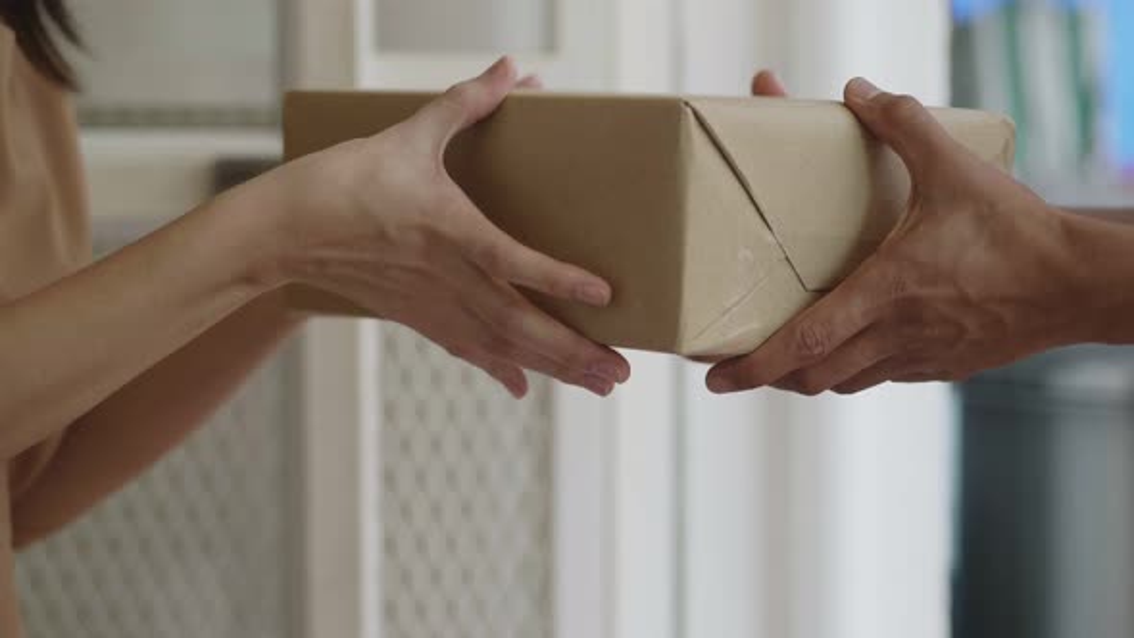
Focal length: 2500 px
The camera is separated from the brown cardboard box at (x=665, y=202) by 115.5 cm.
